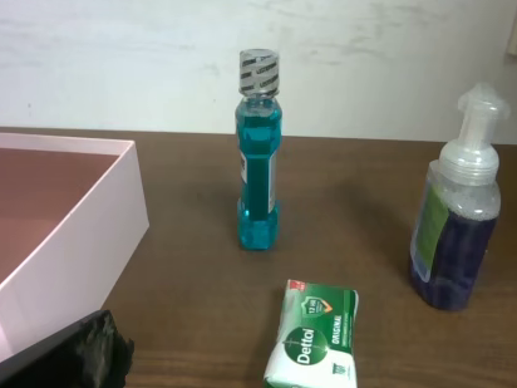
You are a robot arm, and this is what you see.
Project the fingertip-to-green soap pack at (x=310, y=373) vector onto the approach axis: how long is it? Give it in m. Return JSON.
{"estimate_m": 0.102}
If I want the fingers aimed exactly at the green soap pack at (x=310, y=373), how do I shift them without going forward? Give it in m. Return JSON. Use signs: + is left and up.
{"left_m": 0.003, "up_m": -0.133}
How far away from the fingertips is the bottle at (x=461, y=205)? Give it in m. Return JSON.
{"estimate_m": 0.227}
